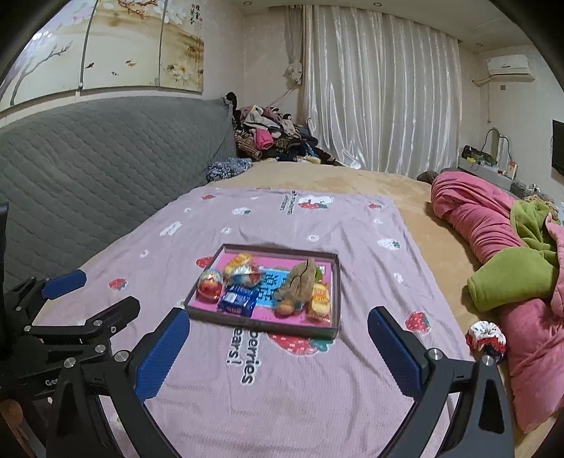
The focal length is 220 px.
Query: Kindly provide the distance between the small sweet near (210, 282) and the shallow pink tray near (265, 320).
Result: 14.5 cm
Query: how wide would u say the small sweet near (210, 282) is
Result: 5.4 cm
